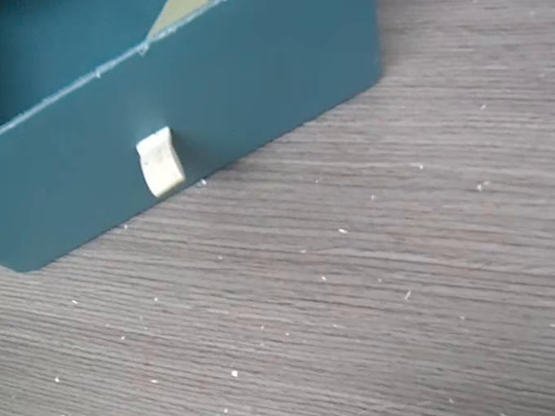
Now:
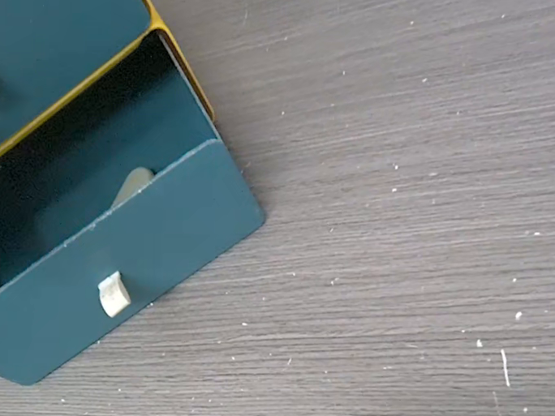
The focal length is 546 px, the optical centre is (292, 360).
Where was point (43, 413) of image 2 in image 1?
[45, 315]
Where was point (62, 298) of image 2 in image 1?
[82, 158]
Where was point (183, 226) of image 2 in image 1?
[272, 73]
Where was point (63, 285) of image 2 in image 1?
[84, 139]
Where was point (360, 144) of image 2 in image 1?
out of view
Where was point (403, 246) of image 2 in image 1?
out of view
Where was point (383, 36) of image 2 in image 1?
out of view
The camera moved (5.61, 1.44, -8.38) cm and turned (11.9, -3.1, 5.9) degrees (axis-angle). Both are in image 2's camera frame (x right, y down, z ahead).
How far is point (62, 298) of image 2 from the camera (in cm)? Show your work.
Match in image 1: (82, 158)
Lens distortion: small, but non-square pixels can throw off triangulation
Estimated depth ~ 30.7 cm
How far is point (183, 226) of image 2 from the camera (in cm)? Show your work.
Match in image 1: (272, 73)
Lens distortion: small, but non-square pixels can throw off triangulation
Estimated depth ~ 30.3 cm
